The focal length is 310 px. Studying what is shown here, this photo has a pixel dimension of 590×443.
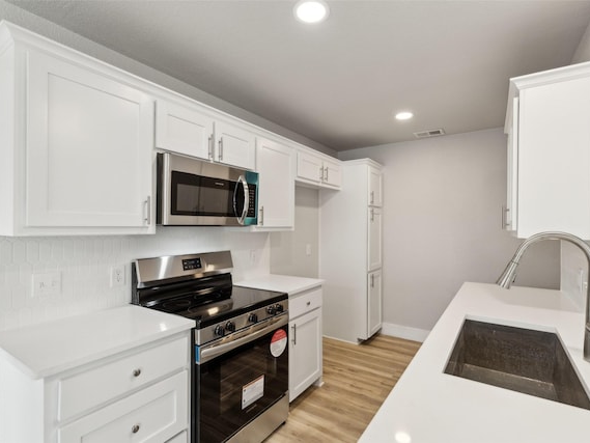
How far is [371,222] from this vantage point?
370 centimetres

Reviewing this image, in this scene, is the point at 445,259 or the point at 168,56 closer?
the point at 168,56

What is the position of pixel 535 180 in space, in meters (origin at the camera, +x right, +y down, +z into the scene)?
(1.20, -0.21, 1.52)

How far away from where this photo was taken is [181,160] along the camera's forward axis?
1868 mm

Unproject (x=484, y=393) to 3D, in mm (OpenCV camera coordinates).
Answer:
(561, 508, 911)

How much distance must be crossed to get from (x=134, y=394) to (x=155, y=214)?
890mm

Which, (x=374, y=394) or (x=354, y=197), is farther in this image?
(x=354, y=197)

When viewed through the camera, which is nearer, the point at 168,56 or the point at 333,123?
the point at 168,56

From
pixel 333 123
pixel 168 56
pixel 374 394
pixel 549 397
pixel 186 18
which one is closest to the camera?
pixel 549 397

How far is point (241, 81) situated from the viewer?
2.32m

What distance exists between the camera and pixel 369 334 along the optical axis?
3655 mm

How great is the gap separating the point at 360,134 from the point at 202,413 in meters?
3.07

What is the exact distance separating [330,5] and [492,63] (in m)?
1.23

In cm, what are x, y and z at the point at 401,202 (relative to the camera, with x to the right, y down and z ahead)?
(136, -24, 394)

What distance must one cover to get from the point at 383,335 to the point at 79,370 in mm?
3499

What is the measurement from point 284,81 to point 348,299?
251 cm

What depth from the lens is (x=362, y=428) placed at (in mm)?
2191

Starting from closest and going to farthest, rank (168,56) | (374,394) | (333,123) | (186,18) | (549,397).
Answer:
(549,397) → (186,18) → (168,56) → (374,394) → (333,123)

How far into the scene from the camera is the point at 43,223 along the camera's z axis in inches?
54.1

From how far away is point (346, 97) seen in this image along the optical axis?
8.38 feet

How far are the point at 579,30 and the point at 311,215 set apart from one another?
2.70 metres

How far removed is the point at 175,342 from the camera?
5.08 feet

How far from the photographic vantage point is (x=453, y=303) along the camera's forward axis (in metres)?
1.98
